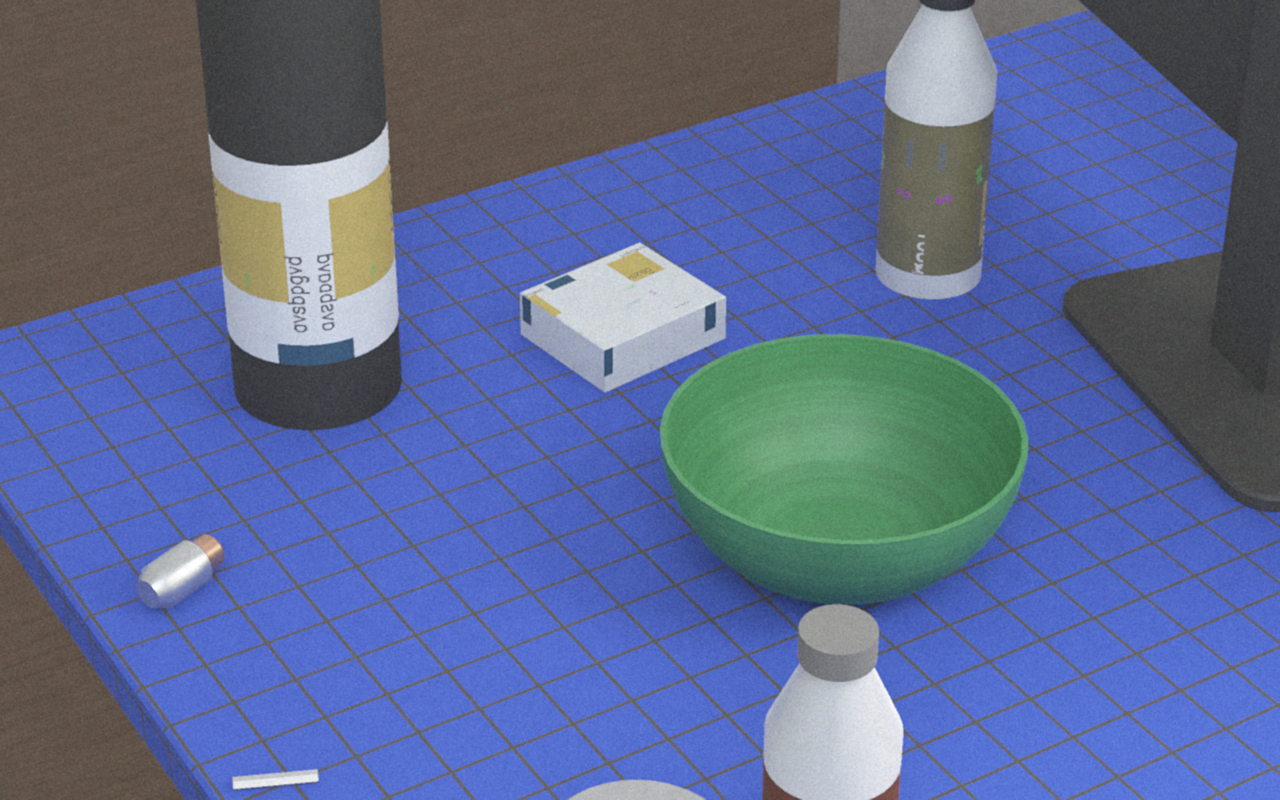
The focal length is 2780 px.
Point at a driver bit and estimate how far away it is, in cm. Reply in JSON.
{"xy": [275, 780], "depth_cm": 119.7}
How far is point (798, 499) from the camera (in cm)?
136.6
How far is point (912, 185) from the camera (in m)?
1.494
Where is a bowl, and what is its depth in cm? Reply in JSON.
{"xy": [842, 464], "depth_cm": 137.7}
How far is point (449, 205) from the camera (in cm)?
161.5
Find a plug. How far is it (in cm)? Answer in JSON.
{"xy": [179, 572], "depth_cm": 129.4}
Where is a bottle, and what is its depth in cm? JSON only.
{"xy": [833, 716], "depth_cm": 103.9}
